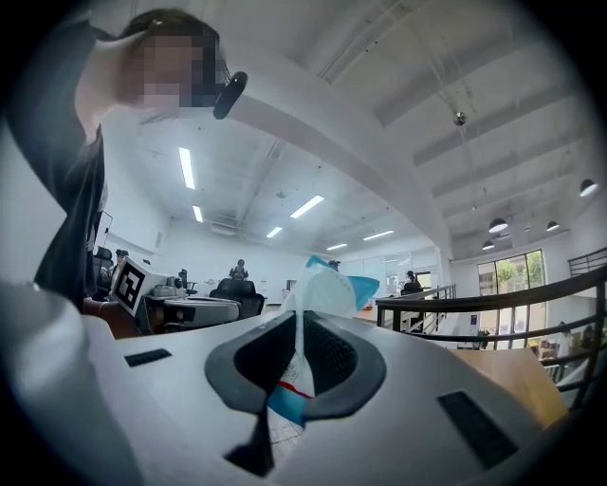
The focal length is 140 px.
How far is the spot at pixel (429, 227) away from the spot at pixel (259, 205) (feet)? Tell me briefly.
Roughly 15.3 feet in a straight line.

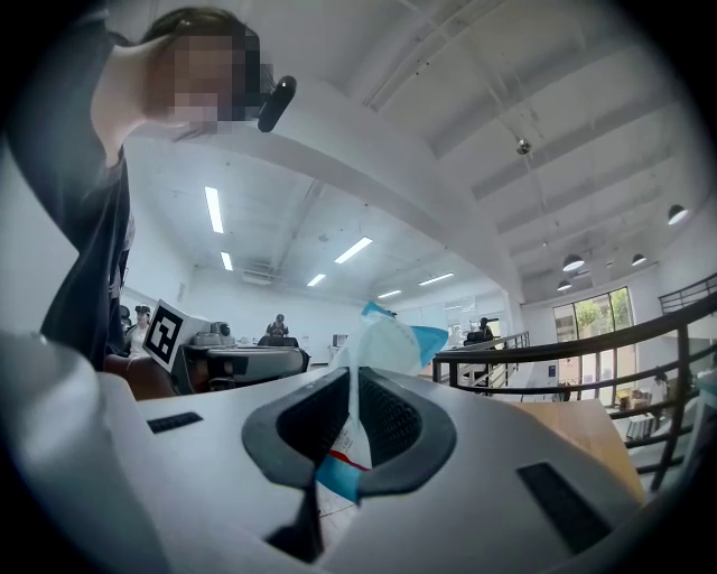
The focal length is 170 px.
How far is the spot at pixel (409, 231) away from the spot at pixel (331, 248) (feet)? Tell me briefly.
Roughly 7.0 feet in a straight line.

